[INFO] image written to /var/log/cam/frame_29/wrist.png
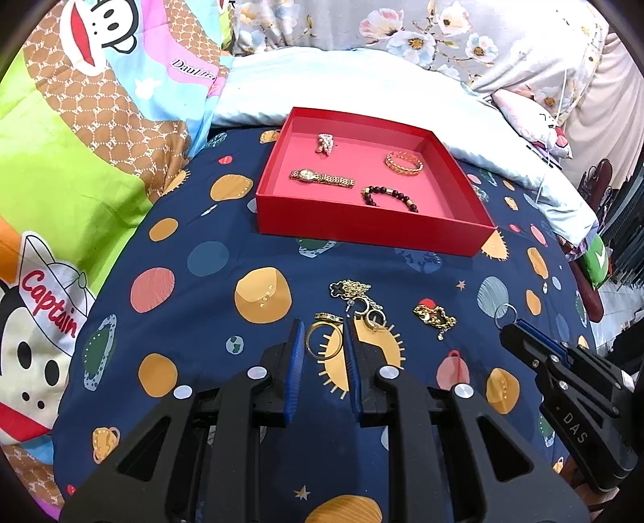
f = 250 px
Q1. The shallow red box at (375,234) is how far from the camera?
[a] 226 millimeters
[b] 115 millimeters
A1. [a]

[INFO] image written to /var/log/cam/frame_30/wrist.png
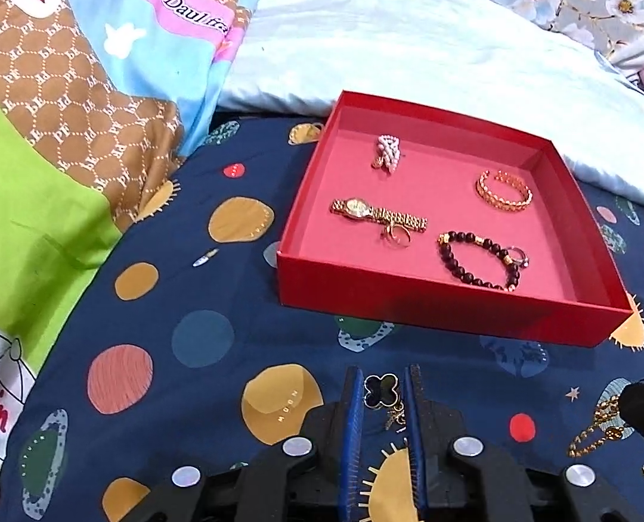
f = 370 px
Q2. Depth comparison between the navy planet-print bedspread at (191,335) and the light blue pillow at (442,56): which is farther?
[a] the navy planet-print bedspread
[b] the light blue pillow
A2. [b]

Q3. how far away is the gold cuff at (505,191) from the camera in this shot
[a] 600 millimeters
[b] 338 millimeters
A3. [b]

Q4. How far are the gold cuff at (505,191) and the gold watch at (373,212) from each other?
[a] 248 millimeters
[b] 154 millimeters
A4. [b]

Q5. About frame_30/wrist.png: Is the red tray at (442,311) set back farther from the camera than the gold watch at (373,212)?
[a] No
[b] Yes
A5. [a]

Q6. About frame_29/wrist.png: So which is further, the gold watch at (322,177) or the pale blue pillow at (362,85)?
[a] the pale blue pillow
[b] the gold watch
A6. [a]

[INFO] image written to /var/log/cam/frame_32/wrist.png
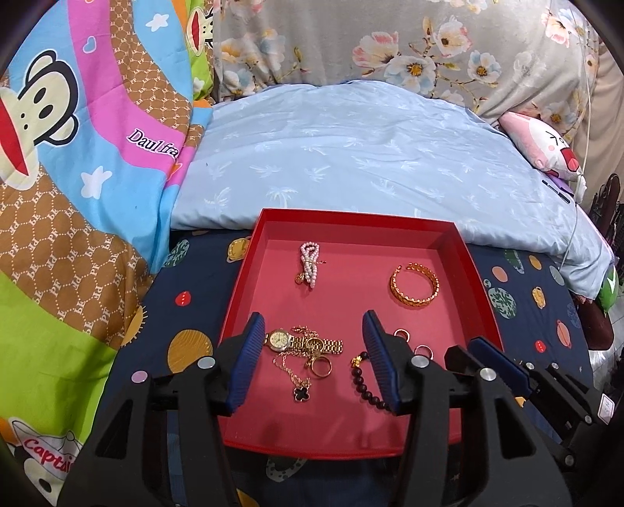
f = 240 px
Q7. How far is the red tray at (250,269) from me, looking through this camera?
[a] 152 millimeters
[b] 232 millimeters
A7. [b]

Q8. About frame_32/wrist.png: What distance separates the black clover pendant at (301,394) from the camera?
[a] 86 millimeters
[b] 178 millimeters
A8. [b]

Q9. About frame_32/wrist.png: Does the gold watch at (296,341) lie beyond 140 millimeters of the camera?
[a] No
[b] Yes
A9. [b]

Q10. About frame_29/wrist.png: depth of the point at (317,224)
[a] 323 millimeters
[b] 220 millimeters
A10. [b]

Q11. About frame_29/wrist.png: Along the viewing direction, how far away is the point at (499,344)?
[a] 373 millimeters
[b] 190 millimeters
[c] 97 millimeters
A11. [b]

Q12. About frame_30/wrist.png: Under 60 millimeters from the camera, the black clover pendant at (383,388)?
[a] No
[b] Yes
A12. [a]

